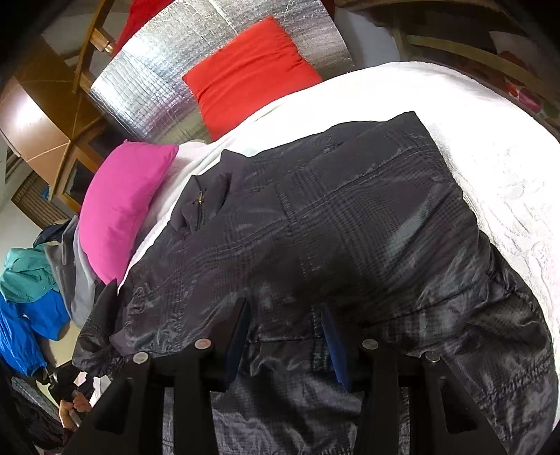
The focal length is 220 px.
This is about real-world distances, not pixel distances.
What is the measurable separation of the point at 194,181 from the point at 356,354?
36.7cm

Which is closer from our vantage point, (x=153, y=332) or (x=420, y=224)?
(x=420, y=224)

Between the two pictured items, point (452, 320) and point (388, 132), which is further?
point (388, 132)

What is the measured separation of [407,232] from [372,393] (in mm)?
93

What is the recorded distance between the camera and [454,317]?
0.263ft

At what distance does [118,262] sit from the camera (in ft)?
1.299

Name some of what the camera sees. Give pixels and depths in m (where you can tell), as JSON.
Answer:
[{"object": "silver foil panel", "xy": [156, 80], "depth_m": 0.556}, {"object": "white textured bedspread", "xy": [508, 182]}, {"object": "red pillow", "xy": [248, 70], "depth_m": 0.495}, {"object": "dark plaid jacket", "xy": [350, 227], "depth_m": 0.139}]

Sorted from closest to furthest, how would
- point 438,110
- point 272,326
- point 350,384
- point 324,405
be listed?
point 350,384, point 324,405, point 272,326, point 438,110

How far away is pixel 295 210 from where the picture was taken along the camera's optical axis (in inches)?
6.99

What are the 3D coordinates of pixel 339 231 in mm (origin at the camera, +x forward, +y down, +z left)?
(143, -10, -39)

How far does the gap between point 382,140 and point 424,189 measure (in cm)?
6.7

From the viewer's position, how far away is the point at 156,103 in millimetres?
638

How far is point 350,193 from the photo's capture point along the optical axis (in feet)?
0.505

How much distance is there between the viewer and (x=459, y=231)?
9.1 centimetres

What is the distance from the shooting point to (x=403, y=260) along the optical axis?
106 millimetres

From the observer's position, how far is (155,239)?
1.109 ft

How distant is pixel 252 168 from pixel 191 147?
0.380 meters

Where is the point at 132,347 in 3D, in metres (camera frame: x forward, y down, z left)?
(0.179, 0.112, 0.166)
